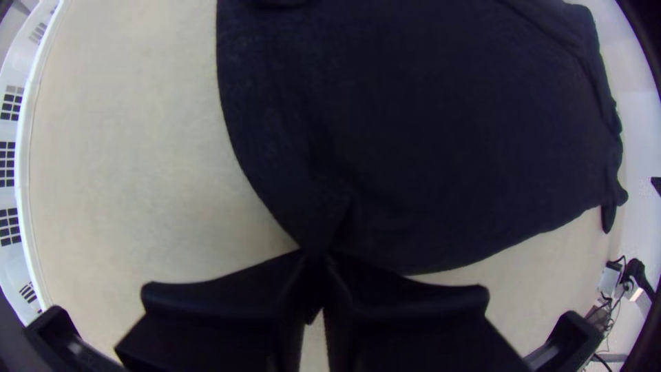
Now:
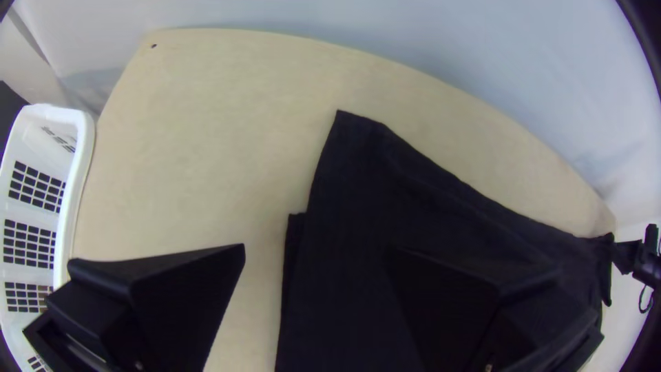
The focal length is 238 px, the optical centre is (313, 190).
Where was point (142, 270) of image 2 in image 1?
on the gripper
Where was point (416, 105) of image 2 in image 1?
out of view
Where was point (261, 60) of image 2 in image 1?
out of view
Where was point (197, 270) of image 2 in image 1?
on the gripper
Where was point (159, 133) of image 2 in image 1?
out of view
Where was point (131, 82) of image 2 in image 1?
out of view
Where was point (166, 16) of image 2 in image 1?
out of view
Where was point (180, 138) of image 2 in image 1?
out of view
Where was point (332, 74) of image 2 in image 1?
out of view
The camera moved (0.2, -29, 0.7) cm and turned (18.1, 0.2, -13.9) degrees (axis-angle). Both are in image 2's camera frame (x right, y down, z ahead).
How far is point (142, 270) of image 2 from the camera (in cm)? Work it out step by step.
In image 1: it moves with the camera, so can't triangulate
Depth ≈ 4.7 cm
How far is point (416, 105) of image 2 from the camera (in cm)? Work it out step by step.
In image 1: out of view, so can't triangulate
Depth ≈ 18.6 cm
